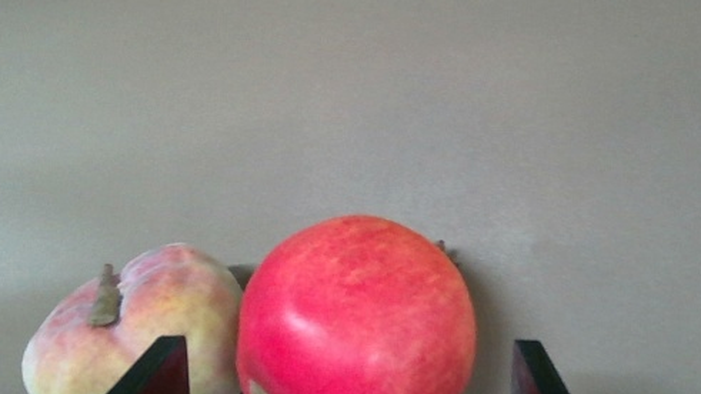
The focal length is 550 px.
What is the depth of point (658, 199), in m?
0.209
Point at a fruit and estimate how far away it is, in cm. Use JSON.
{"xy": [357, 327], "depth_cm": 15.1}
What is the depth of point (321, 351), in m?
0.150
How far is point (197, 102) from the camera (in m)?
0.300
